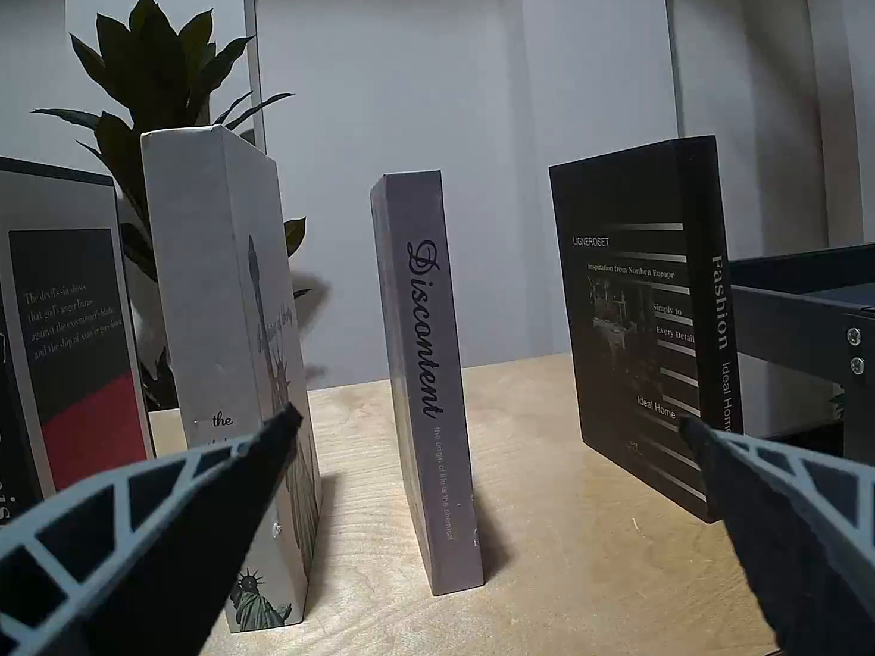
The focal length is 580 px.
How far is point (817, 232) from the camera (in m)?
2.25
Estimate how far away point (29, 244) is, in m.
0.28
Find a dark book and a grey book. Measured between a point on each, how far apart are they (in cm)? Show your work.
Dark book: at (639, 211), depth ≈ 38.4 cm
Grey book: at (406, 199), depth ≈ 29.8 cm
Gap across the image ≈ 14.1 cm
Depth gap = 38.4 − 29.8 = 8.6 cm
Distance = √(gap across the image² + depth gap²) = √(14.1² + 8.6²) = 16.5 cm
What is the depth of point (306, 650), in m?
0.28
